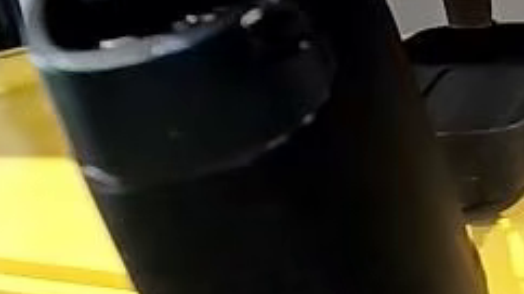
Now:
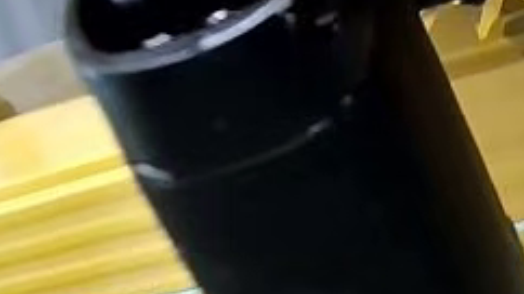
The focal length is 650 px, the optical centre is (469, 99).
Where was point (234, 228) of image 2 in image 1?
on the gripper
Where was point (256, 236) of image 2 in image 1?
on the gripper
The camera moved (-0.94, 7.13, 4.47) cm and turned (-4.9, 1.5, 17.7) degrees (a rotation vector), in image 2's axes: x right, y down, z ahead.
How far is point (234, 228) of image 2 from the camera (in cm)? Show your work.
Match in image 1: it moves with the camera, so can't triangulate
Depth: about 6.5 cm
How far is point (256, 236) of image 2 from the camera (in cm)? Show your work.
Match in image 1: it moves with the camera, so can't triangulate
Depth: about 6.6 cm
